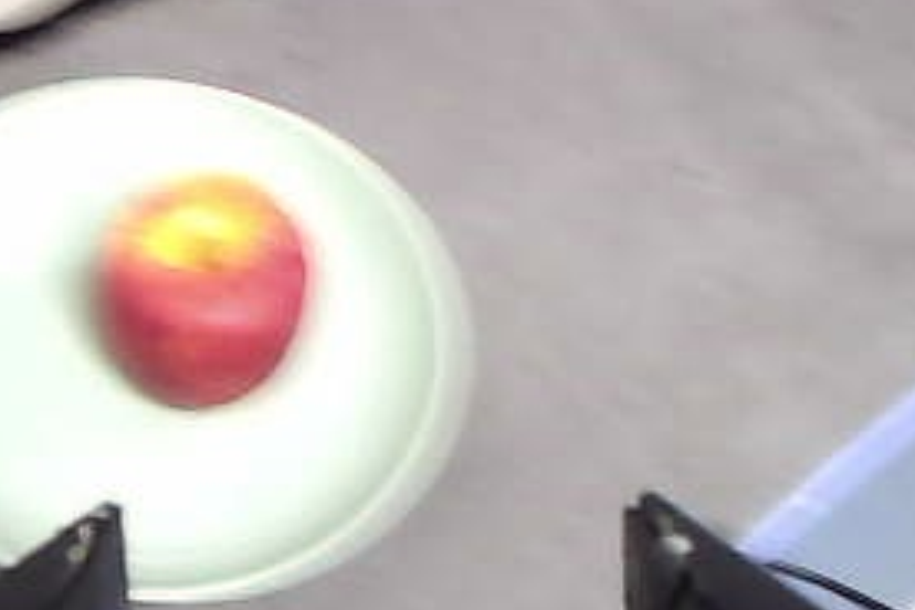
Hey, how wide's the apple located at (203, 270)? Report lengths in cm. Roughly 6.6 cm.
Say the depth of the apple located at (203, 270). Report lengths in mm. Roughly 472 mm.
